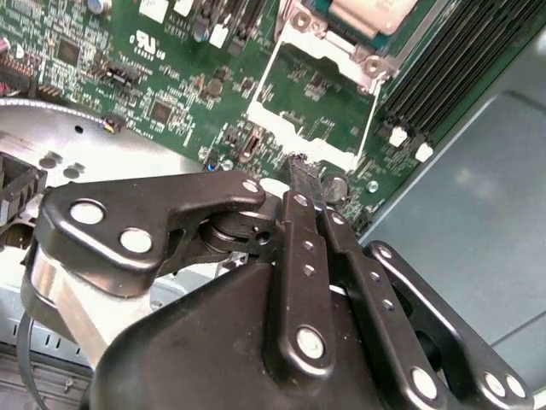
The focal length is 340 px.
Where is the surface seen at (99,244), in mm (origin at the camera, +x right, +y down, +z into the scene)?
(-33, 8, 65)

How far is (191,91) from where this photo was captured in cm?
20.2

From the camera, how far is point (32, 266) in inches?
2.90

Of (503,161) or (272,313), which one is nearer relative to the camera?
(272,313)

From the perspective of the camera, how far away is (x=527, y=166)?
154 mm

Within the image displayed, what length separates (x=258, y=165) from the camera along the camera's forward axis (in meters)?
0.23

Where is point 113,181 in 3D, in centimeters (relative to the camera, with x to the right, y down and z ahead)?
(-3.9, -0.5, 8.3)

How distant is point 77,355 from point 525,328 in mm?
242

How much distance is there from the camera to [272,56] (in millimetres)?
184

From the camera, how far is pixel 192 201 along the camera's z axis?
0.301 ft

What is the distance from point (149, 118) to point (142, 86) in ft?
0.06

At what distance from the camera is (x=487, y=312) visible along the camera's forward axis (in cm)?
14.2

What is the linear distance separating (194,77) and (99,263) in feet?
0.52

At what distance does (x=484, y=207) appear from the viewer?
16.6cm

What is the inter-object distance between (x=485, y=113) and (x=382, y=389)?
18.4 centimetres

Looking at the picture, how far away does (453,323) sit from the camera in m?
0.10

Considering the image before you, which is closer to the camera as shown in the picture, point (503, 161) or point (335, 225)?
point (335, 225)

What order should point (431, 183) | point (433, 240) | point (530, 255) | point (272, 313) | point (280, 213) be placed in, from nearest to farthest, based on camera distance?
point (272, 313) < point (280, 213) < point (530, 255) < point (433, 240) < point (431, 183)

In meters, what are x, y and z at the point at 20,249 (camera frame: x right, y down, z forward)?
(-0.140, 0.026, 0.186)

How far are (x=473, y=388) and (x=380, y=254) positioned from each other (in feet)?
0.16

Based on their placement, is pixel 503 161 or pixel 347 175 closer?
pixel 503 161

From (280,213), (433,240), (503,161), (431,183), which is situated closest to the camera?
(280,213)
